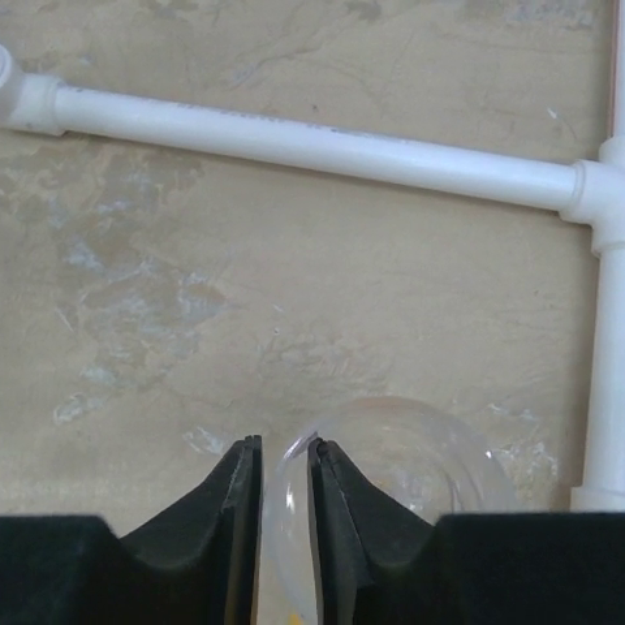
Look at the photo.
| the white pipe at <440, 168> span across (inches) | 0.9 |
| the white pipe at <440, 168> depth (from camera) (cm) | 31.1 |
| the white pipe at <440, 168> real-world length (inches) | 11.7 |
